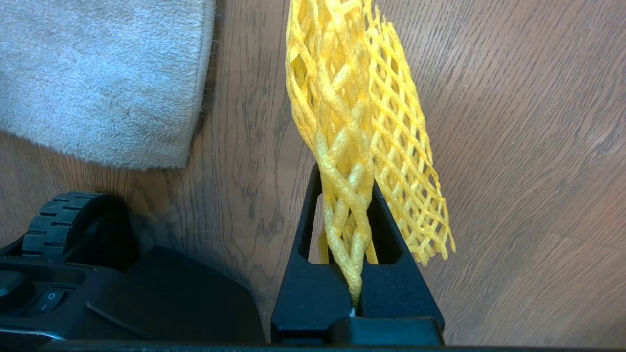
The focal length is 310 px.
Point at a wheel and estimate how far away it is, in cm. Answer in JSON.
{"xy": [68, 214], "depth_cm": 39.1}
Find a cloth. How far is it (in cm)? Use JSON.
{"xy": [105, 57], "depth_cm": 37.0}
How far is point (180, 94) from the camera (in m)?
0.378
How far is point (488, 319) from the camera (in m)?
0.563
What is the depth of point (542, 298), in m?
0.533
